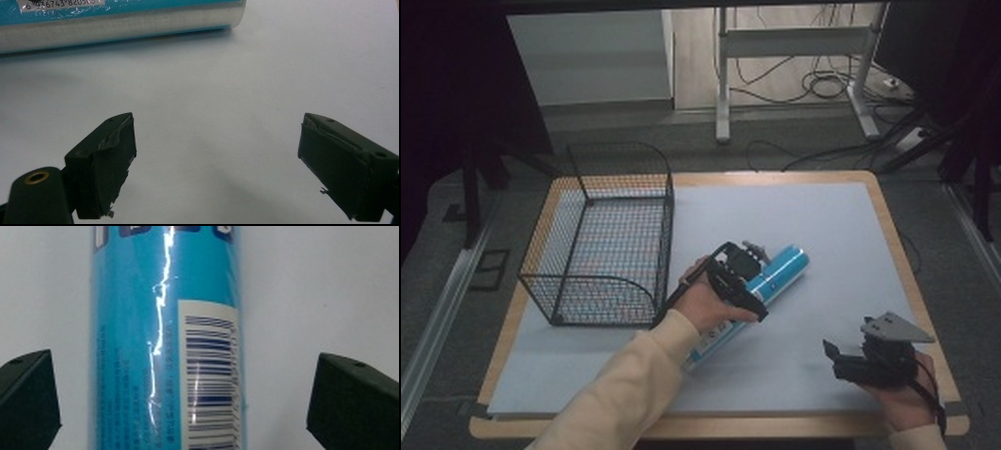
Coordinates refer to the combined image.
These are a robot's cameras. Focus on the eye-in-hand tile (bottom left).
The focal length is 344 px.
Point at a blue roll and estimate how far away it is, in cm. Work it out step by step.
Pixel: (166, 387)
Edge pixels: (95, 380), (243, 380)
Apparent span = 243 - 95 = 148 px
Actual span ≈ 4.8 cm
Depth = focal length · actual span / apparent span = 344 · 4.8 / 148 = 11.2 cm
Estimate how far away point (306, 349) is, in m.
0.162
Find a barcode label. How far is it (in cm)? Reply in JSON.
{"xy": [210, 397], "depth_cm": 10.4}
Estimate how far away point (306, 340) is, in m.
0.162
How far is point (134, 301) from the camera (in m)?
0.106
